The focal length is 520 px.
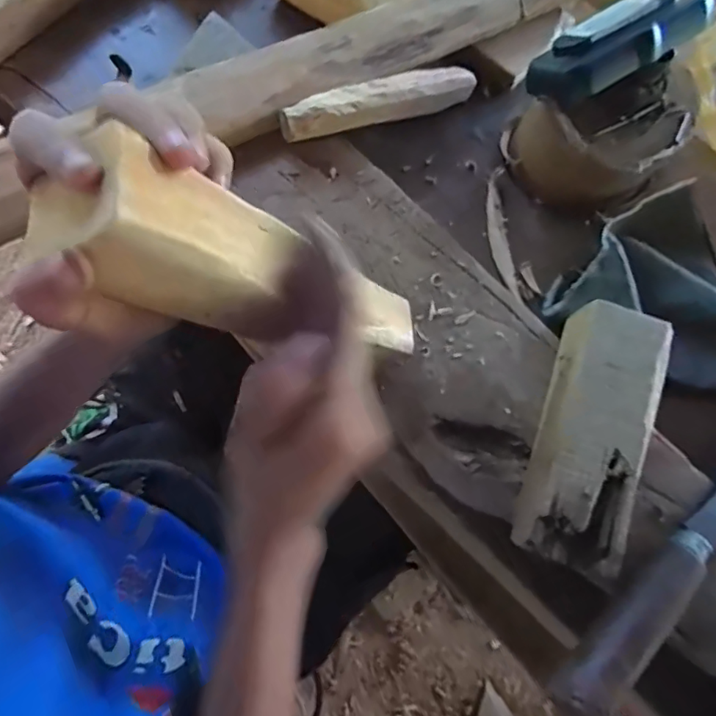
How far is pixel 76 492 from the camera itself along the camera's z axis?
37.3cm

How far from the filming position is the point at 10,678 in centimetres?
19.5

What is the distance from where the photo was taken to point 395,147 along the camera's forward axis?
413mm

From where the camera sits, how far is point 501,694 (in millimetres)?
1032

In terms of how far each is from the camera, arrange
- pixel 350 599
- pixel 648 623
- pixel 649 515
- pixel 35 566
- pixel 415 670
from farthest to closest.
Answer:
pixel 415 670 > pixel 350 599 > pixel 649 515 > pixel 648 623 > pixel 35 566

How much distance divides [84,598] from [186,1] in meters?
0.475

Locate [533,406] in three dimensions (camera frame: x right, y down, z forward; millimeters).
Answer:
(113, 31, 357)

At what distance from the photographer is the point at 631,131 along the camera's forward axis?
0.357 m

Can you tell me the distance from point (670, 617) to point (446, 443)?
146 mm

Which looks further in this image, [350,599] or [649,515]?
[350,599]

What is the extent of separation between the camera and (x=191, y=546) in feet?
1.222

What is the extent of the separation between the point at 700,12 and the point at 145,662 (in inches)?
19.36

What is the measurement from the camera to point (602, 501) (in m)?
0.317

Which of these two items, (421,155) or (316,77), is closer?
(316,77)

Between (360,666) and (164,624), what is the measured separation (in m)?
0.843

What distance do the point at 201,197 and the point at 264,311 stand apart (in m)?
0.063

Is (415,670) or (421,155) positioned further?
(415,670)

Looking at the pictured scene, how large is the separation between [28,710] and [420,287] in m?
0.307

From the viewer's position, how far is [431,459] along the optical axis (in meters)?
0.348

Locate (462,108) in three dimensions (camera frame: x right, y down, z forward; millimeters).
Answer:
(83, -206, 431)

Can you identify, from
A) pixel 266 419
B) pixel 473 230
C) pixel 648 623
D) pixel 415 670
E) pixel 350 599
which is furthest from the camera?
pixel 415 670

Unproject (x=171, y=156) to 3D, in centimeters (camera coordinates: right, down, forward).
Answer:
(-6.2, -6.7, 16.4)

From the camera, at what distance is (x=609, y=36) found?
32.2cm
